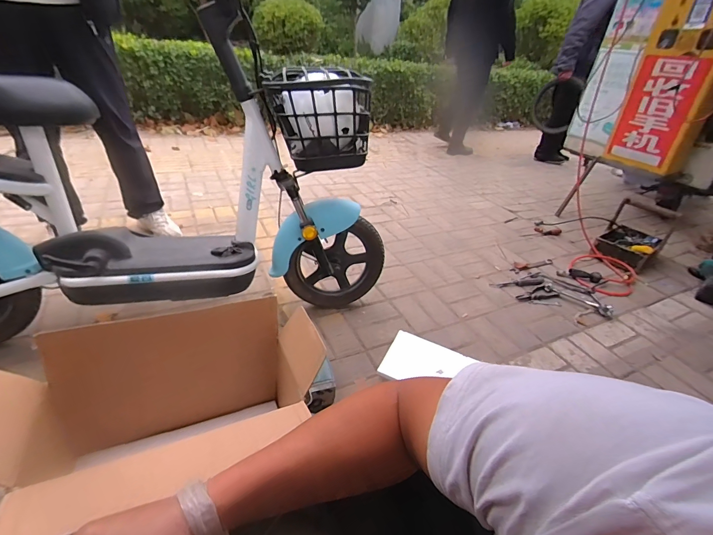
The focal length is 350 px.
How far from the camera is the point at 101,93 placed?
116.0 centimetres

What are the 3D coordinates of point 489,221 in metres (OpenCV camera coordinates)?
(0.755, -0.263, 1.994)

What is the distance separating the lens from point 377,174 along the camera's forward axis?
2421mm

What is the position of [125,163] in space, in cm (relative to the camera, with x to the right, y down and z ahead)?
(-86.2, -38.8, 131.1)

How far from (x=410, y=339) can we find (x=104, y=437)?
0.730m

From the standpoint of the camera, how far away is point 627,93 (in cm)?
173.3

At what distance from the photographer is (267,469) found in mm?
316

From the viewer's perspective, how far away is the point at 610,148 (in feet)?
6.338

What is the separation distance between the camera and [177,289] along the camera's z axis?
1044 mm

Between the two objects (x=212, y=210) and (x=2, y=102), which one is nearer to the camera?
(x=2, y=102)

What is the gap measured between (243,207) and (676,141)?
2004 millimetres

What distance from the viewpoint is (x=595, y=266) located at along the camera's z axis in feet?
5.234

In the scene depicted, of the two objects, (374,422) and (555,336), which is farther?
(555,336)

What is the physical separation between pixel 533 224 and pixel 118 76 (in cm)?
196.9

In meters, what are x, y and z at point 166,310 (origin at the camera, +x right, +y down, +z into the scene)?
(-0.635, 0.145, 1.178)

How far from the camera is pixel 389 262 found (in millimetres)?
1560

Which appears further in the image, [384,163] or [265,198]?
[384,163]

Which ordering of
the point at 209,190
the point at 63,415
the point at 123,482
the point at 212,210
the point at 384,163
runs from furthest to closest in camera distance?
the point at 384,163
the point at 209,190
the point at 212,210
the point at 63,415
the point at 123,482

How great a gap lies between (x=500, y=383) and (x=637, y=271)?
1803mm

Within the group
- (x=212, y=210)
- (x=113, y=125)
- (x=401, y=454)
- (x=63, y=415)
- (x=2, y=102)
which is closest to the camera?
(x=401, y=454)

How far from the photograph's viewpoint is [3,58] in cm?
101.7

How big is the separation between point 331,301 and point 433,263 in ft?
1.844

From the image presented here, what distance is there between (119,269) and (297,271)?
490mm
